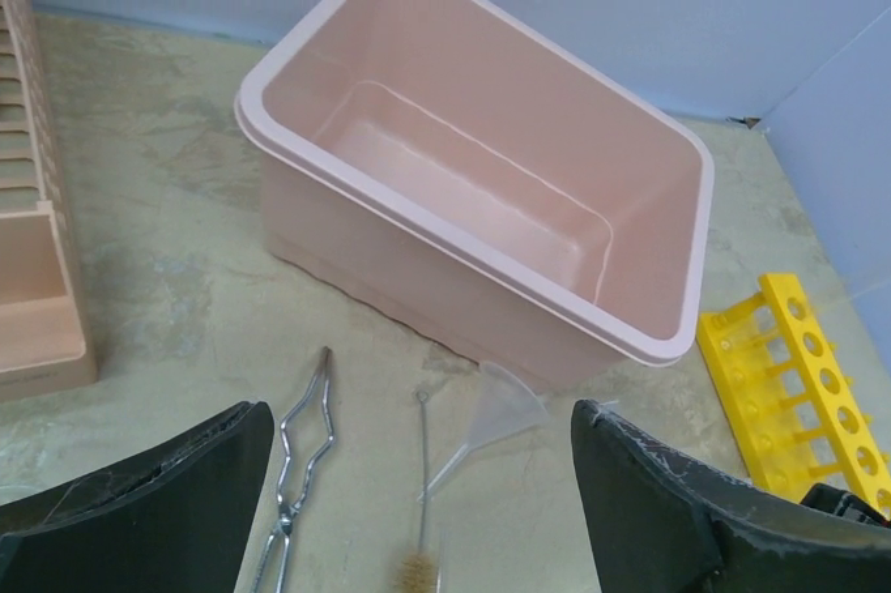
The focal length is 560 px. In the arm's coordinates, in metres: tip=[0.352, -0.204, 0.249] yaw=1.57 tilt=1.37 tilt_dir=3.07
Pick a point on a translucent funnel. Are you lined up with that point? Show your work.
Translucent funnel: pixel (511, 412)
Where the gripper would land if lowered vertically: (296, 541)
Error right in the image: about 0.147 m
Error up in the image: about 0.101 m
Image right, in the arm's axes = (cos(yaw), sin(yaw)) = (cos(1.57), sin(1.57)) = (0.001, 1.000)
Image up, in the arm's axes = (-sin(yaw), cos(yaw)) = (-1.000, 0.001)
Move = error right * image right + error up * image up = 0.147 * (0.001, 1.000) + 0.101 * (-1.000, 0.001) = (-0.101, 0.147) m
New position = tip + move = (0.352, -0.204) + (-0.101, 0.147) = (0.251, -0.057) m
Length of the move = sqrt((-0.101)^2 + 0.147^2) = 0.178 m
Lined up (within 0.02 m)? 0.178 >= 0.02, so no
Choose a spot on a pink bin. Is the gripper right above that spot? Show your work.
Pink bin: pixel (484, 190)
Where the gripper would land if lowered vertically: (296, 541)
Error right in the image: about 0.122 m
Error up in the image: about 0.302 m
Image right, in the arm's axes = (cos(yaw), sin(yaw)) = (cos(1.57), sin(1.57)) = (0.001, 1.000)
Image up, in the arm's axes = (-sin(yaw), cos(yaw)) = (-1.000, 0.001)
Move = error right * image right + error up * image up = 0.122 * (0.001, 1.000) + 0.302 * (-1.000, 0.001) = (-0.302, 0.122) m
New position = tip + move = (0.352, -0.204) + (-0.302, 0.122) = (0.050, -0.082) m
Length of the move = sqrt((-0.302)^2 + 0.122^2) = 0.326 m
Lined up (within 0.02 m)? 0.326 >= 0.02, so no
